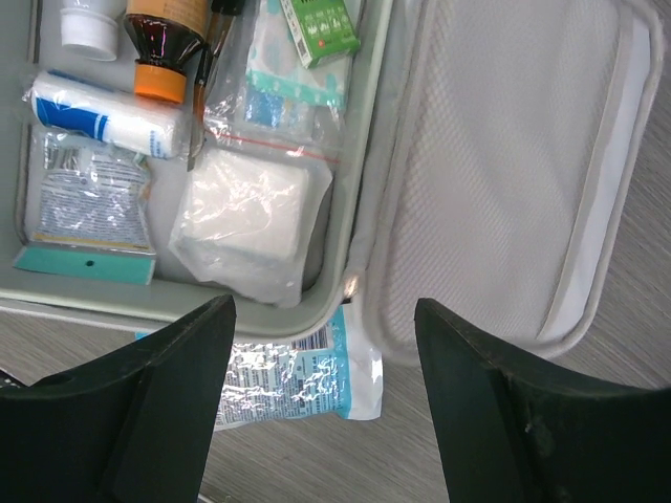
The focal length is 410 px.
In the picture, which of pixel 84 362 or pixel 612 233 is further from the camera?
pixel 612 233

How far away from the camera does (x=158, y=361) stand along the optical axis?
3.44 inches

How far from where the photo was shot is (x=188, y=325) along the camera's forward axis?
112 millimetres

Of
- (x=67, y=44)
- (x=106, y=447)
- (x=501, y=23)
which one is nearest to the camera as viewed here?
(x=106, y=447)

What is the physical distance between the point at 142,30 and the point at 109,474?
0.793 ft

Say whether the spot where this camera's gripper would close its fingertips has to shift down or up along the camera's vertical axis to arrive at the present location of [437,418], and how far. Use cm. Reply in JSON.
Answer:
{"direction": "down", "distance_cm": 3.0}

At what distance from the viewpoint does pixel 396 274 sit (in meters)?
0.312

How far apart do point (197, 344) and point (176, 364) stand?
16mm

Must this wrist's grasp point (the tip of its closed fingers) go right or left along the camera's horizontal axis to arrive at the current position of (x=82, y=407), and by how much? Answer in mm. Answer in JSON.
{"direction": "left", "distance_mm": 34}

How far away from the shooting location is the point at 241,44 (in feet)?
0.866

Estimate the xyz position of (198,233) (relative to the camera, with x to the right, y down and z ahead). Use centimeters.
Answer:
(-8.6, -1.5, 26.9)

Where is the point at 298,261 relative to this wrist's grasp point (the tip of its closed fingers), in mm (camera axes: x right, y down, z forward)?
(-18, -14, 119)

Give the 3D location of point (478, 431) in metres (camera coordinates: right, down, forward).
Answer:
(0.032, 0.038, 0.089)

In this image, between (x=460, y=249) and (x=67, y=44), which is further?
(x=460, y=249)

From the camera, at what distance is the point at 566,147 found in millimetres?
310

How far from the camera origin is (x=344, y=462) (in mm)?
330

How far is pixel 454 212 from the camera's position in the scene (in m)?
0.309

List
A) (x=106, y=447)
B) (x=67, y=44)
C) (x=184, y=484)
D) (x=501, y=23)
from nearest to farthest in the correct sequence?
1. (x=106, y=447)
2. (x=184, y=484)
3. (x=67, y=44)
4. (x=501, y=23)

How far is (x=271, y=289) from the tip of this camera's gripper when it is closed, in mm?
140

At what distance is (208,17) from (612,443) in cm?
28.5

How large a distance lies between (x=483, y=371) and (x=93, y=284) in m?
0.242

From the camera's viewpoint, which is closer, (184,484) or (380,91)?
(184,484)

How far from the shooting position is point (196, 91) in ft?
0.852

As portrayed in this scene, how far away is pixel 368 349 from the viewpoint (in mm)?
319

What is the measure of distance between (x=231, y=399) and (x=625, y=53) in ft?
1.283

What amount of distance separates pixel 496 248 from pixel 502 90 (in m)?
0.117

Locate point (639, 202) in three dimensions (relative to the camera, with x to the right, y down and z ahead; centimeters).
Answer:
(24.5, -4.2, 32.2)
